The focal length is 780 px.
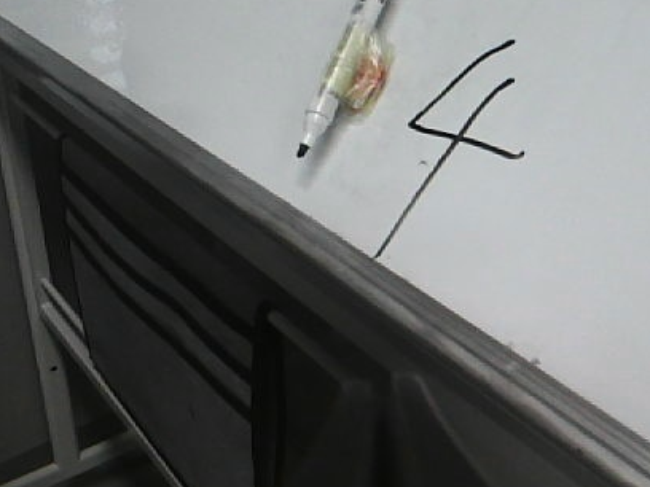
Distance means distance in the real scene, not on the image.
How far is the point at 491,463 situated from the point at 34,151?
81.6cm

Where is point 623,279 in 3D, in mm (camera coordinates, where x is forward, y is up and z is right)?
(306, -14, 120)

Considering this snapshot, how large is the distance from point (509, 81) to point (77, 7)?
1.518 ft

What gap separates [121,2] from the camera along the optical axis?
66.0 centimetres

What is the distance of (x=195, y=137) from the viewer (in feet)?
1.692

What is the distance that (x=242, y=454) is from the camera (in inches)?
26.41

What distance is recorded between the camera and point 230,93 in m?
0.516

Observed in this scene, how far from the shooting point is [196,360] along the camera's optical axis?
689mm

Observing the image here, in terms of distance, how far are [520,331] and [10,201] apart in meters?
0.910

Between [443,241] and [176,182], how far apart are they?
228 mm

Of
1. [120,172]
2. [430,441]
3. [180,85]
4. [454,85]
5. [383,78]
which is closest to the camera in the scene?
[430,441]

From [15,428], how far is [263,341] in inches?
33.51

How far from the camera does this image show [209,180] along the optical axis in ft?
1.571

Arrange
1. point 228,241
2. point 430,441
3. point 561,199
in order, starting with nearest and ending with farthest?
1. point 430,441
2. point 561,199
3. point 228,241

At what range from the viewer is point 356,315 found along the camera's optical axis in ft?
1.276

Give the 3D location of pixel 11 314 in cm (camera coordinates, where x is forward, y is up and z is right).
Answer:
(117.5, -10.2, -45.0)

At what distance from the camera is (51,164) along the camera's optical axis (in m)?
0.935

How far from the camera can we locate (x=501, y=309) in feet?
1.084

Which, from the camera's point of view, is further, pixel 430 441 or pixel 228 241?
pixel 228 241

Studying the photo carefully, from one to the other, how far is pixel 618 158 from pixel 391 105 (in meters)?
0.136

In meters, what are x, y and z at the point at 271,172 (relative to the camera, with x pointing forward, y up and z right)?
(0.455, 0.041, -0.031)

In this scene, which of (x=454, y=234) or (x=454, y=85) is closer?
(x=454, y=234)
